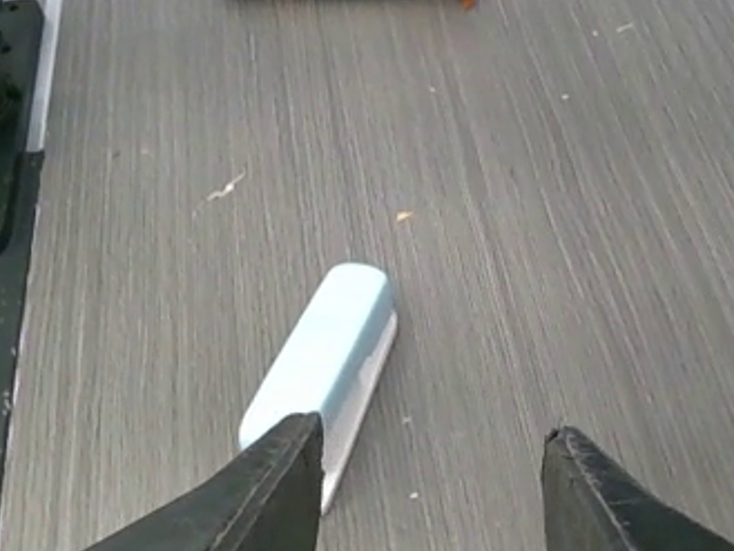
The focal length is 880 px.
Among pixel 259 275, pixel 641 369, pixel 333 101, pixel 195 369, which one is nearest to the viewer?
pixel 641 369

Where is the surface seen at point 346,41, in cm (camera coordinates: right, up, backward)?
(-1.1, 13.6, -52.3)

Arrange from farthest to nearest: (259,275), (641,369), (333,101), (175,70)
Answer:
(175,70)
(333,101)
(259,275)
(641,369)

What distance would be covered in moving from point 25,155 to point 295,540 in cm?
42.6

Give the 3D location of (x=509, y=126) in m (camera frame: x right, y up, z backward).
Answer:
(0.076, 0.079, -0.466)

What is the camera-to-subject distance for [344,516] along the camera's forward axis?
0.348 meters

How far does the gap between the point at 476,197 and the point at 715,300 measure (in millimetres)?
127

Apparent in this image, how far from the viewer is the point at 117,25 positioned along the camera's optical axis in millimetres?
559

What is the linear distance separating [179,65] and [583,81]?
0.764ft

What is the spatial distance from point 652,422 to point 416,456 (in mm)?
100

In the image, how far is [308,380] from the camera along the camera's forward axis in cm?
32.9

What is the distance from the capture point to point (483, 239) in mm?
423

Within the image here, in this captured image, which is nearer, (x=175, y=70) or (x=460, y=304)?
(x=460, y=304)

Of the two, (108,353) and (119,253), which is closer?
(108,353)

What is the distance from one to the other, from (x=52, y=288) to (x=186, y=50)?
0.175 metres

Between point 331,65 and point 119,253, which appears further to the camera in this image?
point 331,65

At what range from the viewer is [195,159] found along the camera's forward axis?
481 millimetres

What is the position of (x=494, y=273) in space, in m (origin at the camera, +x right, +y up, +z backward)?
(0.060, 0.001, -0.410)

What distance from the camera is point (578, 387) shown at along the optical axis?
14.48 inches

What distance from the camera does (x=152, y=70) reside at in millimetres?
530

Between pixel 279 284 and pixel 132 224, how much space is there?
0.091 m

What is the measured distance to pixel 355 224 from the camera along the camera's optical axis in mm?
439

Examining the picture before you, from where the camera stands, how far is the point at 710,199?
418 millimetres
